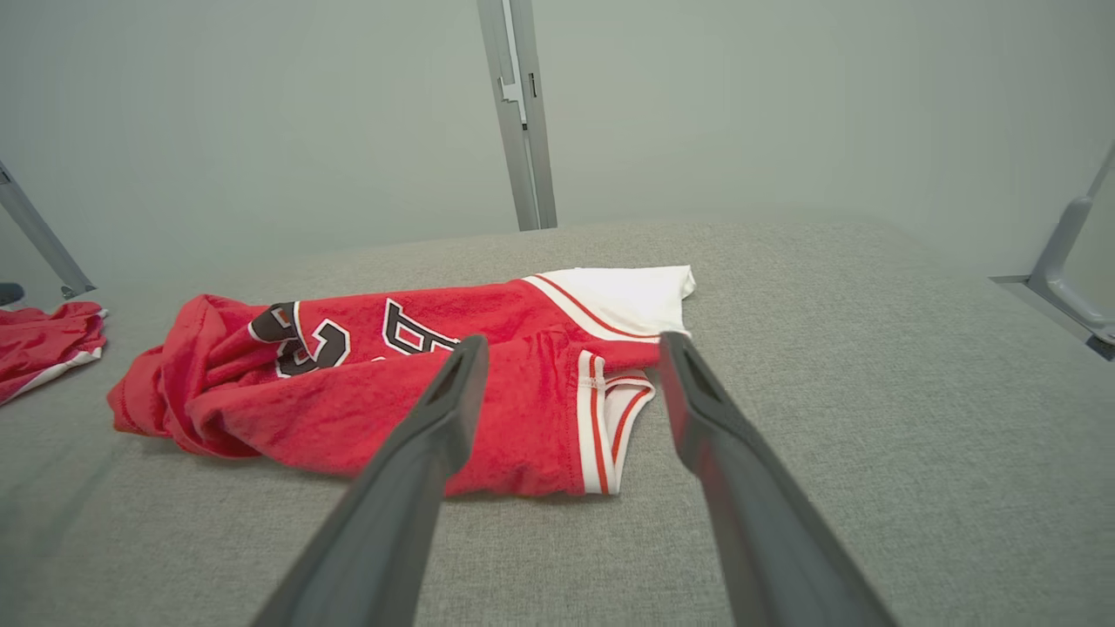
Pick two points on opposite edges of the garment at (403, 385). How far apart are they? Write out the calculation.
True span ≈ 33.3 cm
Edge pixels: (113, 393), (648, 380)
Span in pixels = √((648 - 113)² + (393 - 380)²) = 535 px
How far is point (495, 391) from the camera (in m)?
0.24
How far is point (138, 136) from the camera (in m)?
0.72
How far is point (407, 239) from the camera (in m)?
0.83
